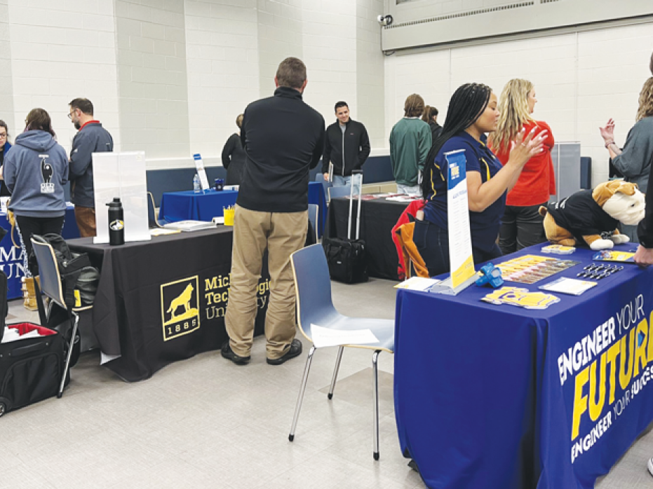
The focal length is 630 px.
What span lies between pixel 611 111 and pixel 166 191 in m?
5.23

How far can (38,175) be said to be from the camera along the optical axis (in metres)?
4.03

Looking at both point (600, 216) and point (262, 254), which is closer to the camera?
point (600, 216)

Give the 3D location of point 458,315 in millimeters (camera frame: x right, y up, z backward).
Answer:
(381, -206, -1846)

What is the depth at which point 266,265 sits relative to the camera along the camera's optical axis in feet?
12.4

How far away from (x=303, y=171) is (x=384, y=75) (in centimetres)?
678

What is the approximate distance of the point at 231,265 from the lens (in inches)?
136

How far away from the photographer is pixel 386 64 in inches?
379

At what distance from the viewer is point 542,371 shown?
168 cm

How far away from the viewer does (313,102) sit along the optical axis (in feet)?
28.1

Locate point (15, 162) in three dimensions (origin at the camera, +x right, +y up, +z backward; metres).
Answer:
(-2.01, 0.53, -4.00)

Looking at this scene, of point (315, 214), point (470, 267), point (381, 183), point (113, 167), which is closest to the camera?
point (470, 267)

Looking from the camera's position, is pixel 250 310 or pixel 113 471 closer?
pixel 113 471

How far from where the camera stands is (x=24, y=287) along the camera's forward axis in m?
4.50

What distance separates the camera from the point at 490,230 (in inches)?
93.5

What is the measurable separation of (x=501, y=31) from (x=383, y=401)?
6622 mm

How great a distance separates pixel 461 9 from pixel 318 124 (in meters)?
6.10

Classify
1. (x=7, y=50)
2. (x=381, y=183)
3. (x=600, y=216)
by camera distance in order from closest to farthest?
1. (x=600, y=216)
2. (x=7, y=50)
3. (x=381, y=183)

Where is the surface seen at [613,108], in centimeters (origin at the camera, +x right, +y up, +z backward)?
(334, 158, -751)

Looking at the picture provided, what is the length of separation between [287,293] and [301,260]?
80cm

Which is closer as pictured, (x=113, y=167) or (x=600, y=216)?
(x=600, y=216)

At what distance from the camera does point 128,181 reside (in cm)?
321

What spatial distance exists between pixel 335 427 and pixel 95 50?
5260 millimetres
